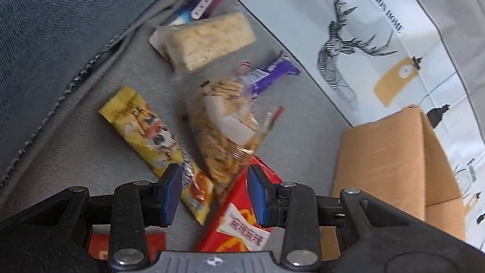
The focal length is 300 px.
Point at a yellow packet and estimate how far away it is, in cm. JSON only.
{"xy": [129, 112], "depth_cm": 21.2}
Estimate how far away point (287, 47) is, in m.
0.425
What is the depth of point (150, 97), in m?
0.253
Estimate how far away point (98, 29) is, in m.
0.130
